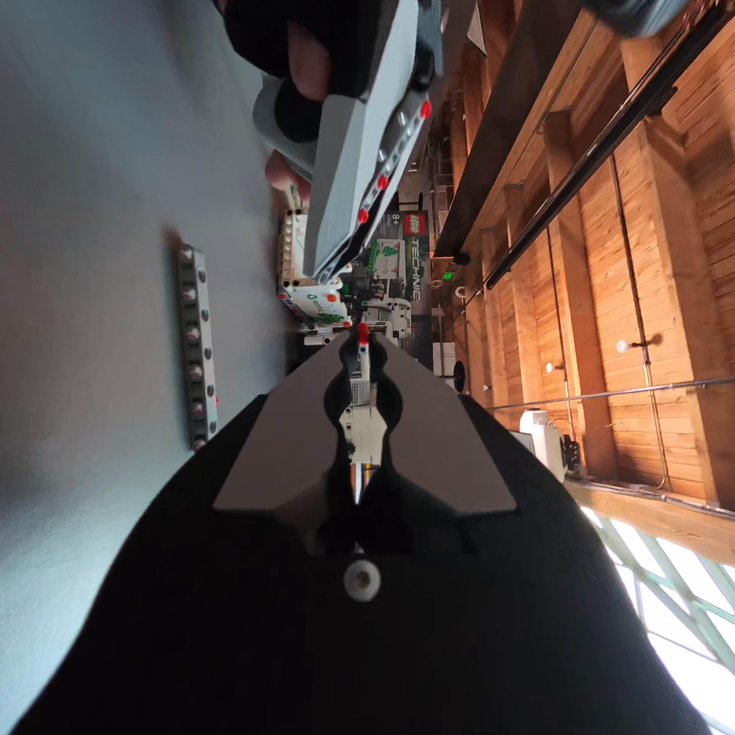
Between the small red pin at (x=362, y=333) and the spot at (x=618, y=533), the lens is nearest to the small red pin at (x=362, y=333).
Of the spot at (x=563, y=430) and the spot at (x=183, y=73), the one with the larger depth is the spot at (x=563, y=430).
The estimated depth of the spot at (x=722, y=646) from the camera is 3.50m.
In the depth comparison of the spot at (x=347, y=257) and the spot at (x=700, y=581), the closer one is the spot at (x=347, y=257).
The depth of the spot at (x=708, y=246) is 2.41m.
The vector from the spot at (x=708, y=246) to the small red pin at (x=362, y=333) has a length of 3.63m.
distance from the spot at (x=722, y=646) to the spot at (x=618, y=533) is roughly 1.51m
The 3D distance between the spot at (x=183, y=73) and the spot at (x=347, y=257) comes to 0.10m.
